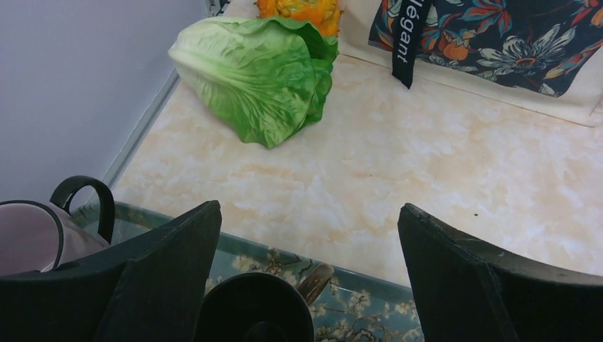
- point x=57, y=66 depth (from camera) (millimetres): 287
- farthest of point x=191, y=98 and point x=170, y=177: point x=191, y=98
- point x=433, y=167 distance to camera (millimetres): 322
- spatial distance point x=191, y=98 to point x=316, y=91 (millimetres): 164
- Euclidean distance point x=414, y=58 to point x=57, y=66 (millimetres): 362
- distance camera to point x=242, y=187 (millimetres): 309
- camera range to point x=414, y=58 (millimetres): 344
- point x=316, y=91 camera range (millimetres): 306
